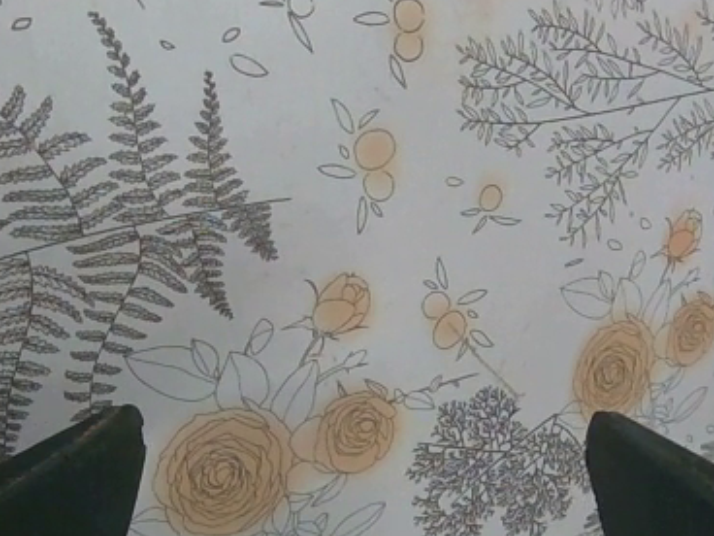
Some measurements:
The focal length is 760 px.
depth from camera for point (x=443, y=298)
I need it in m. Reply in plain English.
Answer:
The z-distance from the camera to point (x=443, y=298) is 0.232m.
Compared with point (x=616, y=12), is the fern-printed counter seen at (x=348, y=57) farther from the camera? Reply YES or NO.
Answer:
NO
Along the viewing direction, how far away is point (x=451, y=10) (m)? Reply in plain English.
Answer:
The camera is separated from point (x=451, y=10) by 0.216m.
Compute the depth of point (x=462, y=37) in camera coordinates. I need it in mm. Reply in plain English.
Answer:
Measured from the camera, point (x=462, y=37) is 220mm away.
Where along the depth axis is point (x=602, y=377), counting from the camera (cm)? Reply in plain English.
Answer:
The depth of point (x=602, y=377) is 27.0cm.
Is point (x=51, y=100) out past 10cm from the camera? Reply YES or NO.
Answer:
YES
